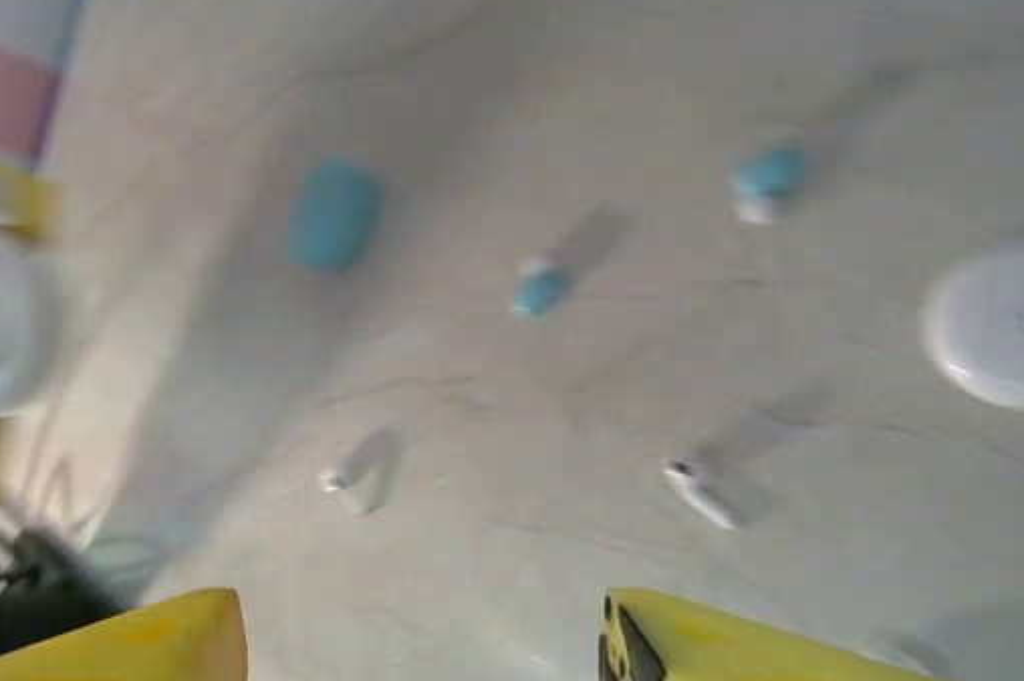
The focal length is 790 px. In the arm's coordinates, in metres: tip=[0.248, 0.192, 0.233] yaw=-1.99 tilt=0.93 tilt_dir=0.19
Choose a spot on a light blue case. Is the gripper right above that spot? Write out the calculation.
Light blue case: at (331, 214)
Going straight down, the gripper lands at: (828, 567)
Gap right in the image ≈ -0.204 m
Gap up in the image ≈ 0.173 m
Image right, in the arm's axes = (cos(yaw), sin(yaw)) = (cos(-1.99), sin(-1.99)) = (-0.407, -0.913)
Image up, in the arm's axes = (-sin(yaw), cos(yaw)) = (0.913, -0.407)
Move = gap right × image right + gap up × image up = -0.204 × (-0.407, -0.913) + 0.173 × (0.913, -0.407) = (0.241, 0.116) m
Goal = tip + move = (0.248, 0.192) + (0.241, 0.116) = (0.489, 0.308) m
Length of the move = √(0.241² + 0.116²) = 0.267 m
Lined up (within 0.02 m)? 0.267 ≥ 0.02, so no
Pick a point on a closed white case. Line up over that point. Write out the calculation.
Closed white case: at (1002, 323)
Going straight down, the gripper lands at: (828, 567)
Gap right in the image ≈ 0.059 m
Gap up in the image ≈ 0.068 m
Image right, in the arm's axes = (cos(yaw), sin(yaw)) = (cos(-1.99), sin(-1.99)) = (-0.407, -0.913)
Image up, in the arm's axes = (-sin(yaw), cos(yaw)) = (0.913, -0.407)
Move = gap right × image right + gap up × image up = 0.059 × (-0.407, -0.913) + 0.068 × (0.913, -0.407) = (0.038, -0.082) m
Goal = tip + move = (0.248, 0.192) + (0.038, -0.082) = (0.286, 0.110) m
Length of the move = √(0.038² + (-0.082)²) = 0.090 m
Already lined up (within 0.02 m)? 0.090 ≥ 0.02, so no
